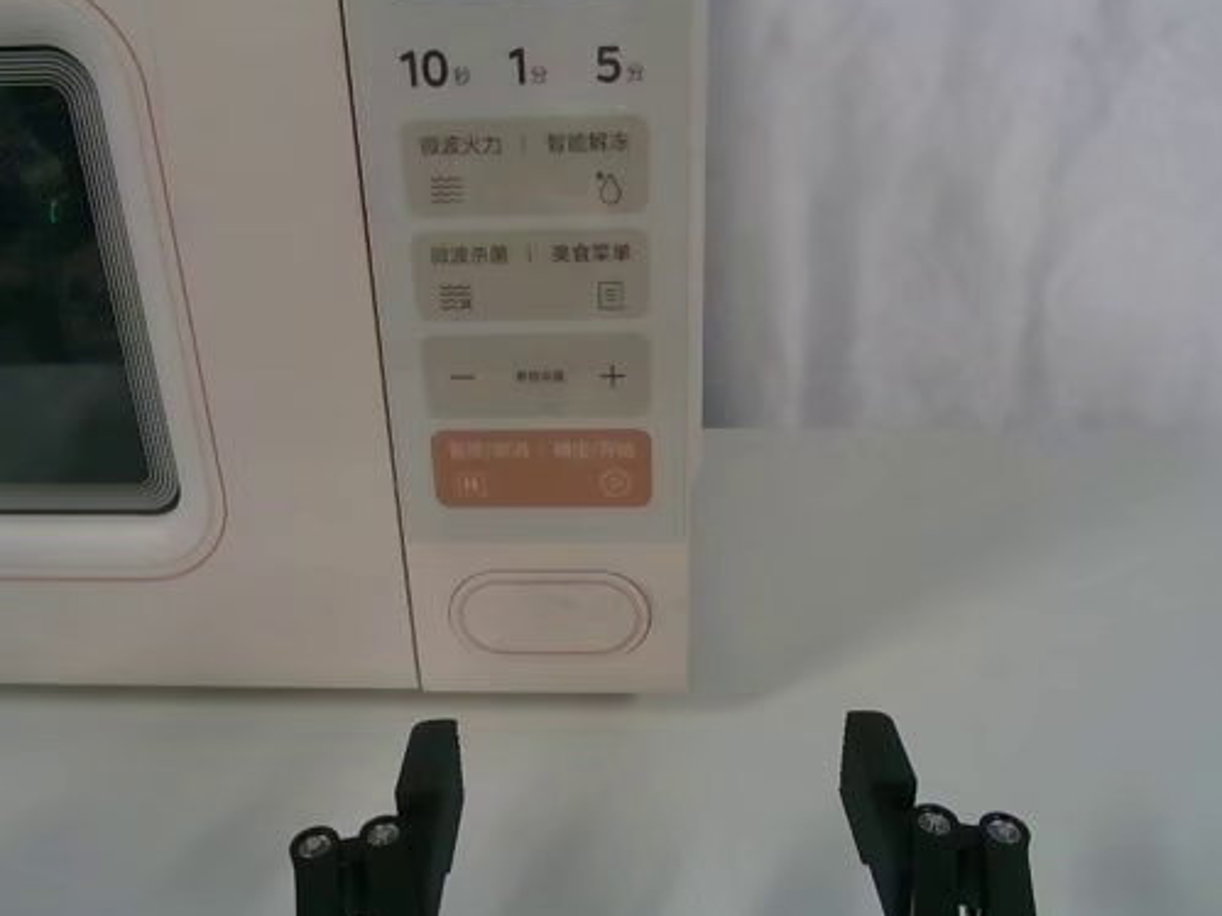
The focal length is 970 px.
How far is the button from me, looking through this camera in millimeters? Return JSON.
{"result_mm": 277}
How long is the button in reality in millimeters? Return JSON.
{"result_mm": 58}
